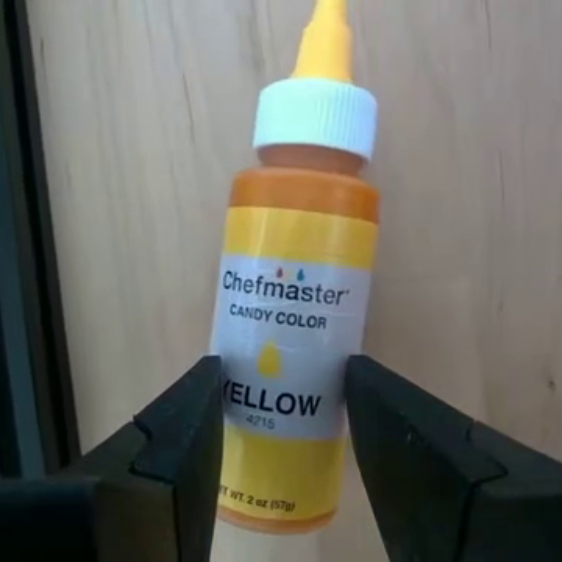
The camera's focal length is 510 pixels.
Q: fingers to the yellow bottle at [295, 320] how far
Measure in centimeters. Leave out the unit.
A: 2.2
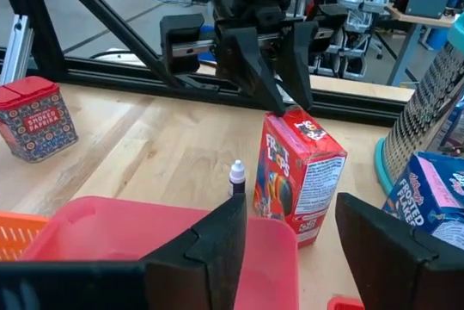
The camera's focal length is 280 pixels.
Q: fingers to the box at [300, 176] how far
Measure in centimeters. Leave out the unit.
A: 10.4
